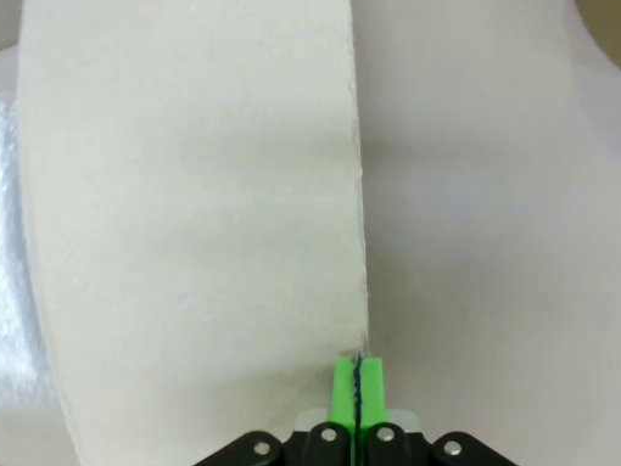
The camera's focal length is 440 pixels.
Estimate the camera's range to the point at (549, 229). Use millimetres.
216 millimetres.
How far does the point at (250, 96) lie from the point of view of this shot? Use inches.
5.3 inches.
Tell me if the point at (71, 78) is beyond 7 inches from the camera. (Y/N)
N.
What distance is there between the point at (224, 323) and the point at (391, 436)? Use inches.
2.7 inches.
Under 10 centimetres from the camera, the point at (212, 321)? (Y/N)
N.
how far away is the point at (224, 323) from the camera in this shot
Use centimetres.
14.0 centimetres.
